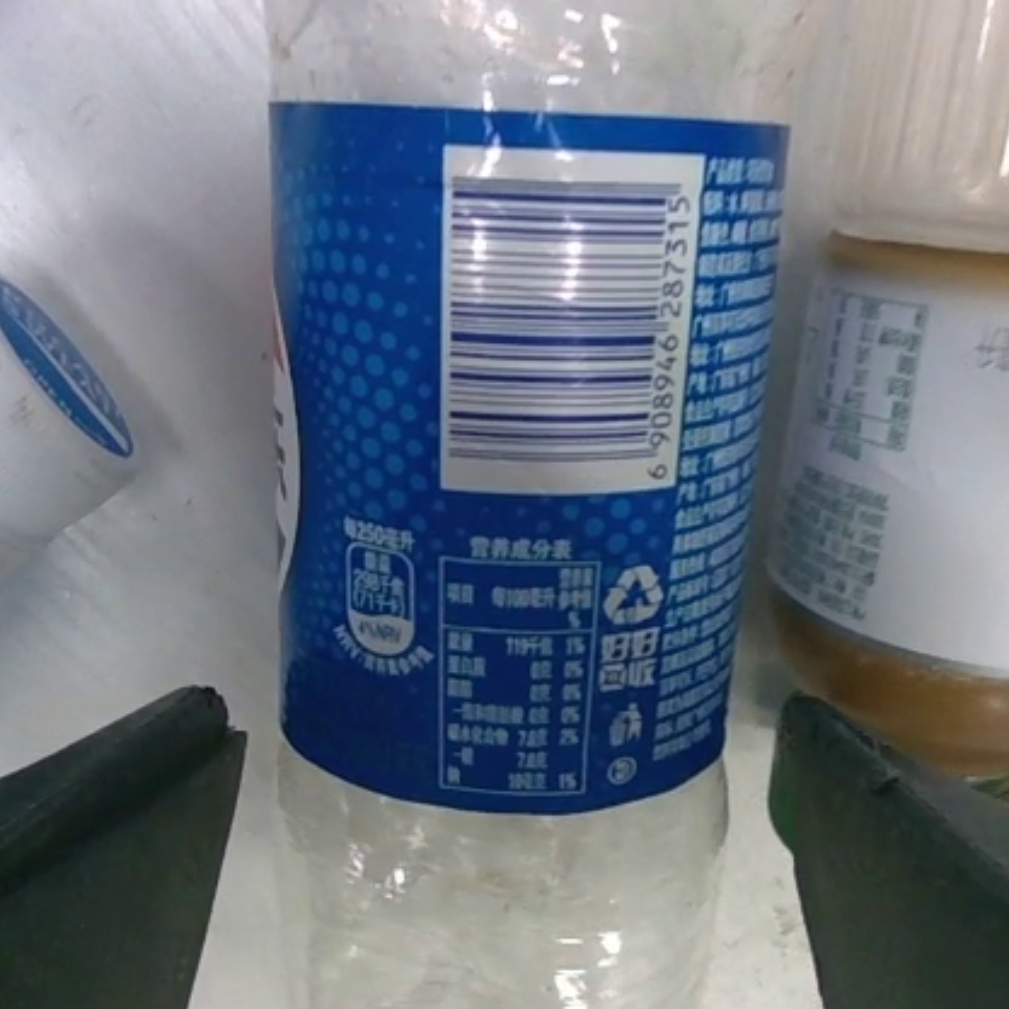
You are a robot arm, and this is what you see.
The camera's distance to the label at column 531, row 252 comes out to 98 millimetres.
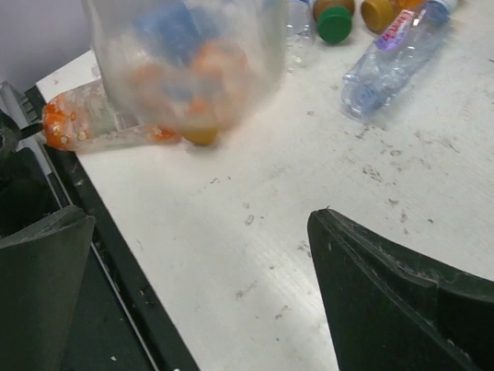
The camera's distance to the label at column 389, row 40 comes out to 437 millimetres.
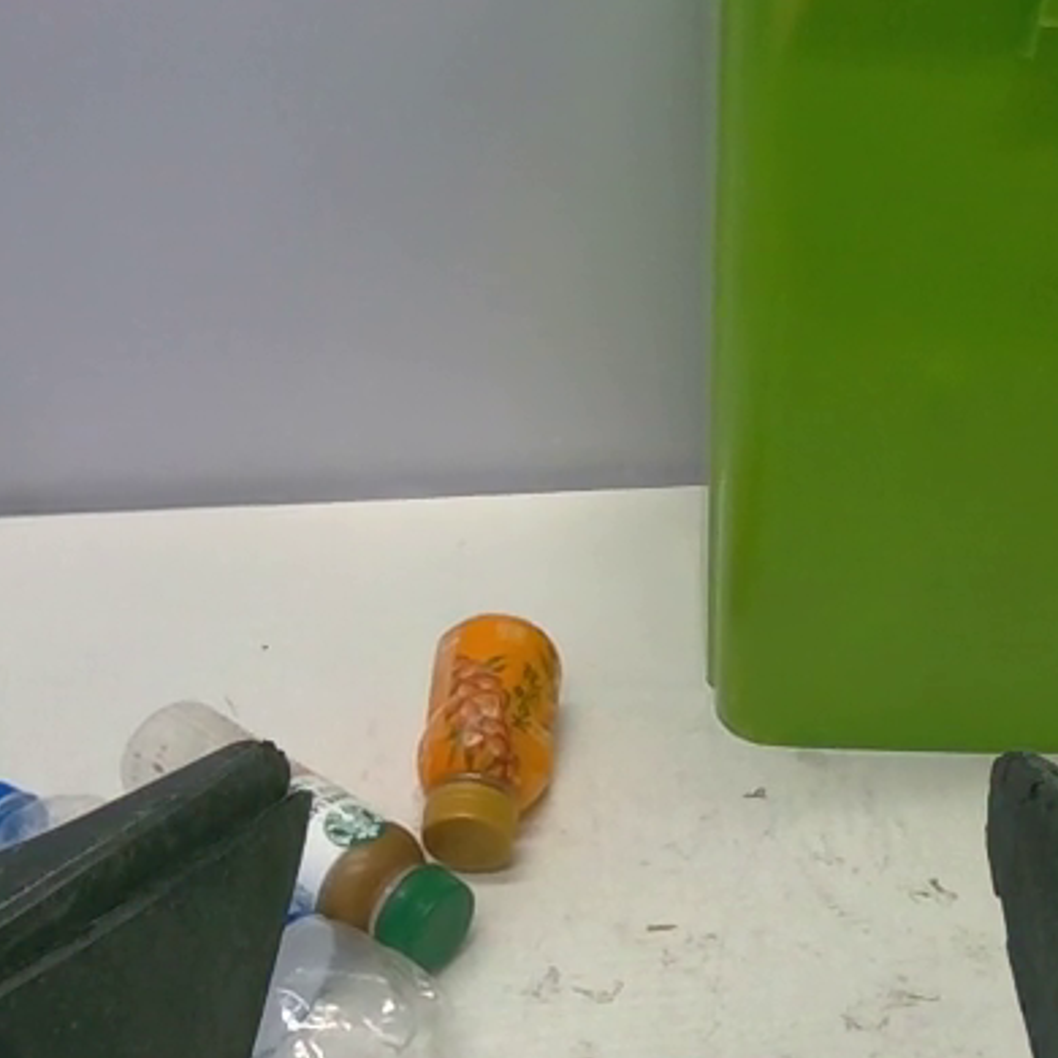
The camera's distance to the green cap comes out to 459 millimetres.
